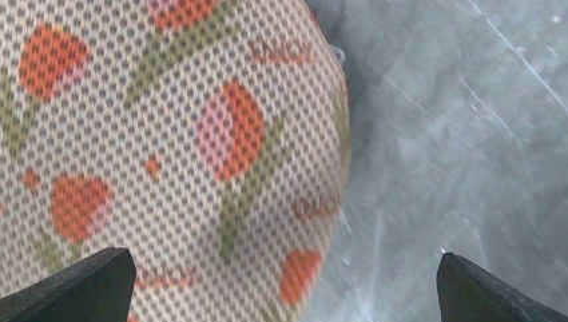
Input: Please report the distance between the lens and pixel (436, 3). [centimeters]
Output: 22.1
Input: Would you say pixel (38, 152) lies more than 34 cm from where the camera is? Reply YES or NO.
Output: NO
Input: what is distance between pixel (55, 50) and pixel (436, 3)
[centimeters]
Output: 13.6
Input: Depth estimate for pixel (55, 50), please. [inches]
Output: 6.8
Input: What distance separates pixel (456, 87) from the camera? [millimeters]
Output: 225
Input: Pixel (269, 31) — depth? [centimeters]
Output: 18.5
